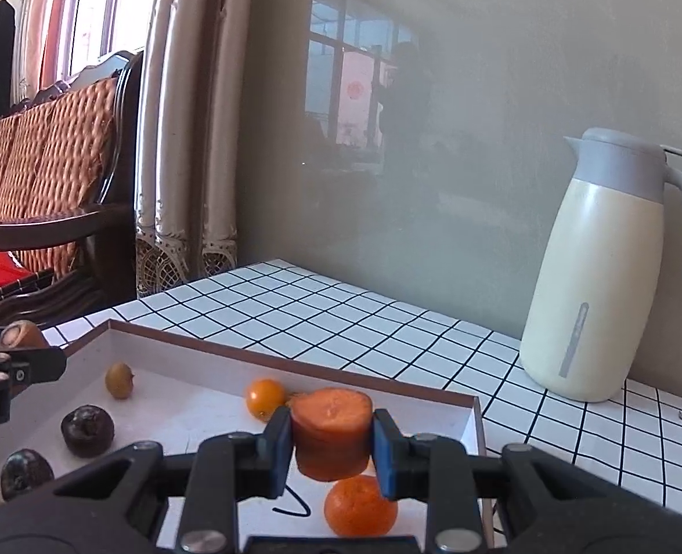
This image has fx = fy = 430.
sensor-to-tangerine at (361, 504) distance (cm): 21.7
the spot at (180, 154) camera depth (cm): 67.6
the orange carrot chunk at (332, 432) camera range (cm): 12.4
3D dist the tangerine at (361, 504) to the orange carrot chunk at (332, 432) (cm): 12.4
